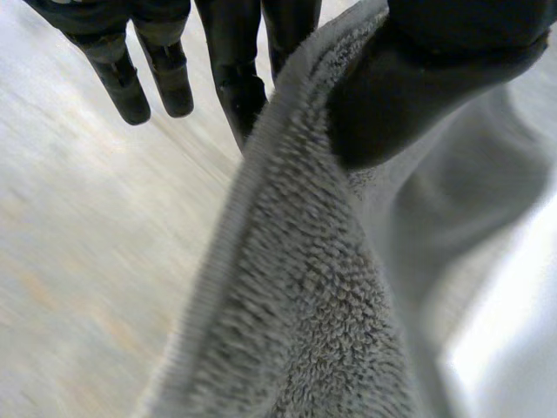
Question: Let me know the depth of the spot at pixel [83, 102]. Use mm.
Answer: 655 millimeters

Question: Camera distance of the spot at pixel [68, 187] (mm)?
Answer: 600 millimeters

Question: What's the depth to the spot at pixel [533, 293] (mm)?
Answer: 558 millimeters

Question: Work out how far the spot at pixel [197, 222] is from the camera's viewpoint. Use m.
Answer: 0.618 meters

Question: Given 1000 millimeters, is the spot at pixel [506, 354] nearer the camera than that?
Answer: yes

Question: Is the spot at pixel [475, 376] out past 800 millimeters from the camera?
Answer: no

